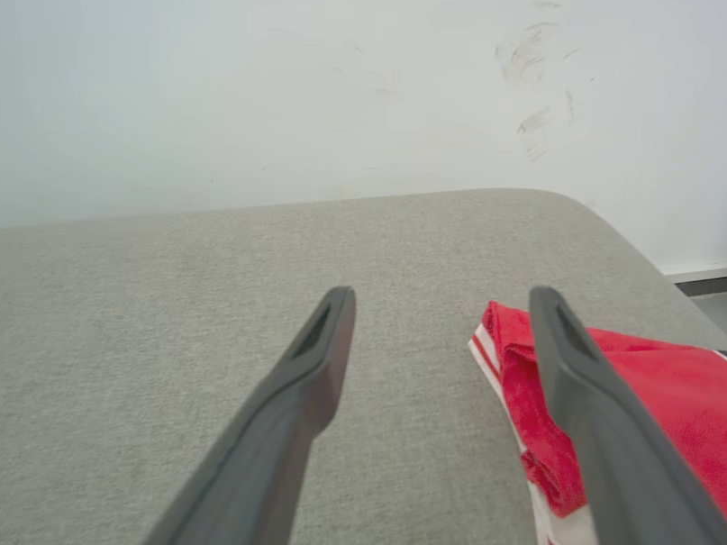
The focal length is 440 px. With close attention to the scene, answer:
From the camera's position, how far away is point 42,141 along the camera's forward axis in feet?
1.90

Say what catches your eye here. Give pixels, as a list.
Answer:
- garment (721, 431)

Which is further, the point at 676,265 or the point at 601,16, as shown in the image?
the point at 676,265

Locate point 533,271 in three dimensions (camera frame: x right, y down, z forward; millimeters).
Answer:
(130, -1, 323)

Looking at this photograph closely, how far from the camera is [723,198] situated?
66.2 cm

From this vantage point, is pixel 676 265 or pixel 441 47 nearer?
pixel 441 47

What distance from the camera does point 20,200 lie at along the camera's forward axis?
0.62 meters

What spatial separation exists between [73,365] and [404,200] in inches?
11.78

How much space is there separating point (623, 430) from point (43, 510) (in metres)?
0.24

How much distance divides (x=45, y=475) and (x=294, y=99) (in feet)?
1.51

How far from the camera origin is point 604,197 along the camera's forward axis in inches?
25.58

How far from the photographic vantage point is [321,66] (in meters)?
0.54

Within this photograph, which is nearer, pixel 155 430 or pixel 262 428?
pixel 262 428

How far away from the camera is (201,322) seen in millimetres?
301

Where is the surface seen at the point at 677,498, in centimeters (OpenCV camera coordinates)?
(4.3, 3.1, 5.3)

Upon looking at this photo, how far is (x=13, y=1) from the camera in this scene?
0.50 meters

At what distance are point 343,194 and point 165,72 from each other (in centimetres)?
24.8

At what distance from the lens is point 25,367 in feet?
0.92
